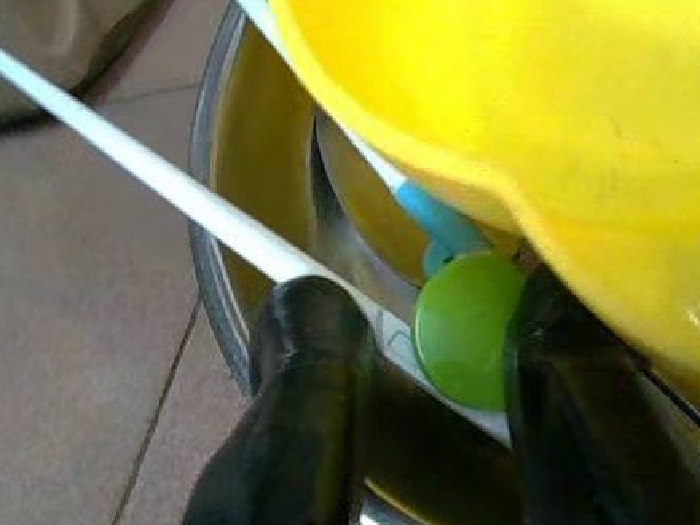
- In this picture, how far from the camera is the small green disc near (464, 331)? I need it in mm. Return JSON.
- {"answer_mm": 100}
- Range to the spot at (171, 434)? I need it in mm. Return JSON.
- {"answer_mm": 147}
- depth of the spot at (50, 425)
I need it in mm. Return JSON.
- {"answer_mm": 162}
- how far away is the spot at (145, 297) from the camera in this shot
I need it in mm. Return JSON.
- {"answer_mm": 178}
